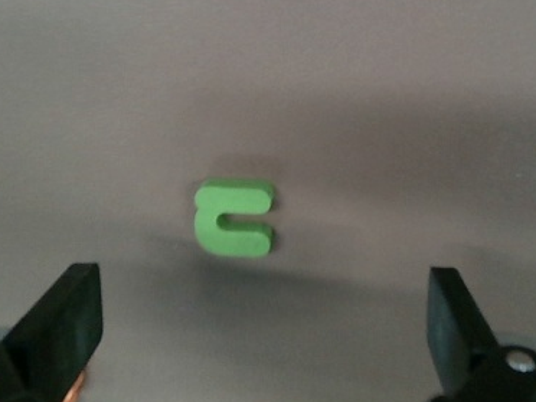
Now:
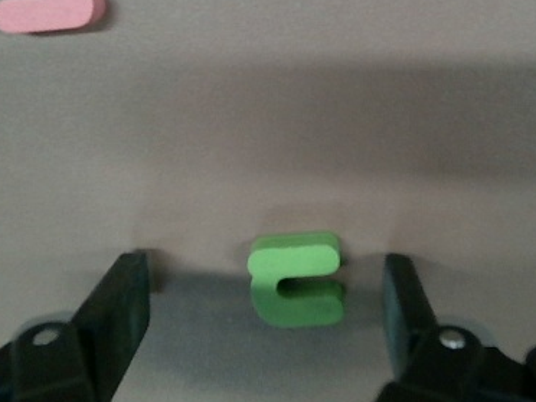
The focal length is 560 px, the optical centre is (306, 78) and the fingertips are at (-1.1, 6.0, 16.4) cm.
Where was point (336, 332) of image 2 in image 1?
[263, 265]
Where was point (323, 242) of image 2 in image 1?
[259, 188]
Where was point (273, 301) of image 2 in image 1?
[211, 231]
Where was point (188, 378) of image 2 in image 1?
[134, 292]
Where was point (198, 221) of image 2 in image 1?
[158, 158]
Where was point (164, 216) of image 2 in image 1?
[132, 151]
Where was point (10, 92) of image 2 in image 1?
[16, 32]
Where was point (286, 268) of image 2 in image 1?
[226, 205]
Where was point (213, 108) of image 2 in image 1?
[183, 66]
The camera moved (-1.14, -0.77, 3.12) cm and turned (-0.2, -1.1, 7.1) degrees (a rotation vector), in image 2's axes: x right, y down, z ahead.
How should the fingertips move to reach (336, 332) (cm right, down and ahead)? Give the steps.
Same point in image 1: (263, 265)
Lens distortion: small
Corrected for the turn = (263, 265) rotated by (0.2, 1.1, -7.1) degrees = (297, 266)
Parallax in y = 266 - 332 = -66 px
Pixels from centre = 266 - 78 = 188 px
Depth = (focal length × move down - pixels from centre × move ahead) / parallax = (560 × (-0.77) - 188 × 3.12) / (-66) = (-431.2 - 586.56) / (-66) = -1017.76 / (-66) = 15.4 cm
Right of the camera = (x - centre x) × depth / focal length = (336 - 306) × 15.4 / 560 = 0.8 cm
Down from the camera = (y - centre y) × depth / focal length = (332 - 78) × 15.4 / 560 = 7.0 cm
Offset = (right, down, depth) - fingertips = (0.8, 7.0, 15.4) - (-1.1, 6.0, 16.4) = (1.9, 1.0, -1.0) cm
Between the fingers? maybe
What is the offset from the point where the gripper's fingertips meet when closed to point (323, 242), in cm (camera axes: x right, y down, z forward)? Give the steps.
Same point in image 1: (259, 188)
Lens distortion: small
Corrected for the turn = (259, 188) rotated by (0.2, 1.1, -7.1) degrees = (284, 190)
Parallax in y = 190 - 242 = -52 px
Pixels from centre = 190 - 78 = 112 px
Depth = (focal length × move down - pixels from centre × move ahead) / parallax = (560 × (-0.77) - 112 × 3.12) / (-52) = (-431.2 - 349.44) / (-52) = -780.64 / (-52) = 15.0 cm
Right of the camera = (x - centre x) × depth / focal length = (323 - 306) × 15.0 / 560 = 0.5 cm
Down from the camera = (y - centre y) × depth / focal length = (242 - 78) × 15.0 / 560 = 4.4 cm
Offset = (right, down, depth) - fingertips = (0.5, 4.4, 15.0) - (-1.1, 6.0, 16.4) = (1.6, -1.6, -1.4) cm
Between the fingers? maybe
